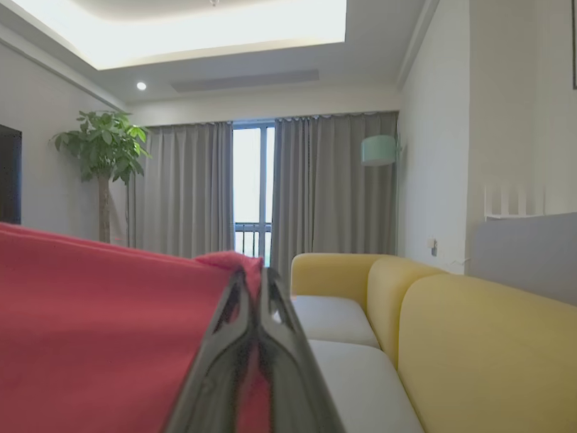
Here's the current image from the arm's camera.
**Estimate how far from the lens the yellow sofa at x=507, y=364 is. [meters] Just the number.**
0.584

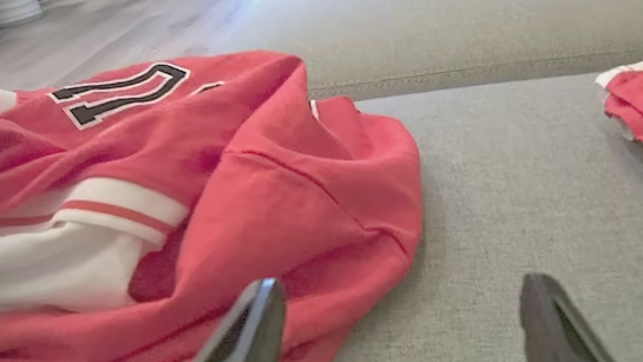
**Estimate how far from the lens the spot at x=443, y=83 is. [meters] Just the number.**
0.560

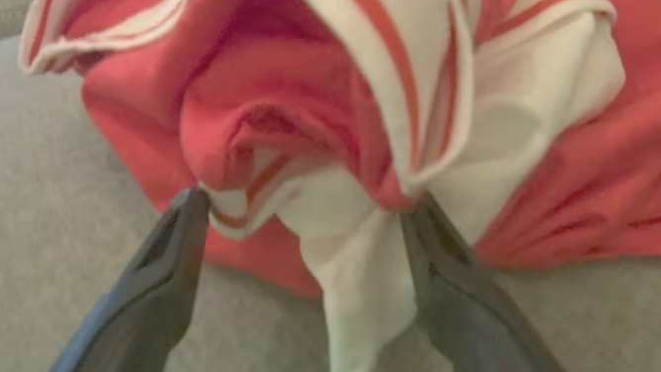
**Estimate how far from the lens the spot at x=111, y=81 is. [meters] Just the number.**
0.114

